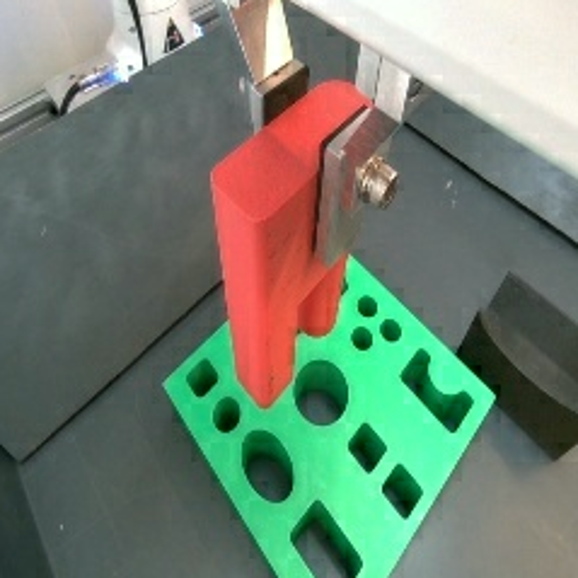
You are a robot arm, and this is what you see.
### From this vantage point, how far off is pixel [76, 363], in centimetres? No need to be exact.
~40 cm.

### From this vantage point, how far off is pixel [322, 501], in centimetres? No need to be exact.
~32 cm.

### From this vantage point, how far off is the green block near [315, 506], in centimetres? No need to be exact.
~33 cm.

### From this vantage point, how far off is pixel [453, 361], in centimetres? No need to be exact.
~38 cm.

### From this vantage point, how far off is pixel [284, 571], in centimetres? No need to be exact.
~30 cm.

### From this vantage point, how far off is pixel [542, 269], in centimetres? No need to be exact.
~50 cm.

